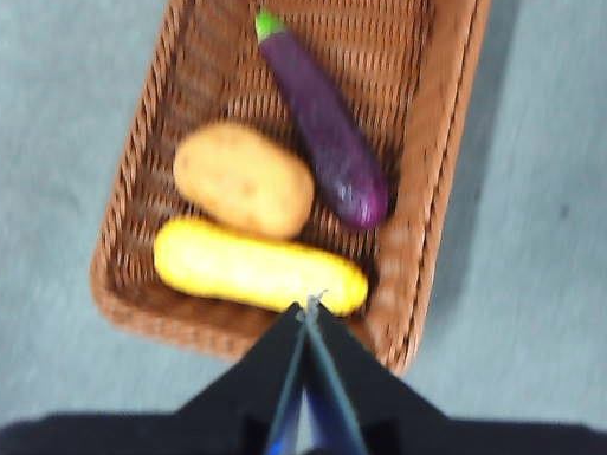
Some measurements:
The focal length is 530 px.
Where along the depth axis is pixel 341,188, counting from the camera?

It's 31.0 cm away.

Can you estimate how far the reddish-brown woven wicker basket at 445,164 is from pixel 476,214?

Roughly 6.9 cm in a straight line.

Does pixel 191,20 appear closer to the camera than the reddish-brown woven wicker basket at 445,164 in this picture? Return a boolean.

False

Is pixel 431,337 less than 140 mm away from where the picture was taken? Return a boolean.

False

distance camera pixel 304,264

Approximately 30.7 cm.

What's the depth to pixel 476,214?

About 34.3 cm from the camera.

